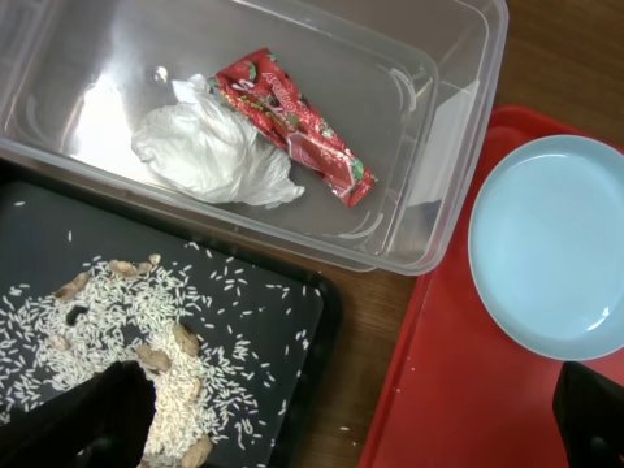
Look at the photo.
the white napkin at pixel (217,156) z distance from camera = 279 millimetres
sideways offset of the white napkin from fingertips = Left 90 millimetres
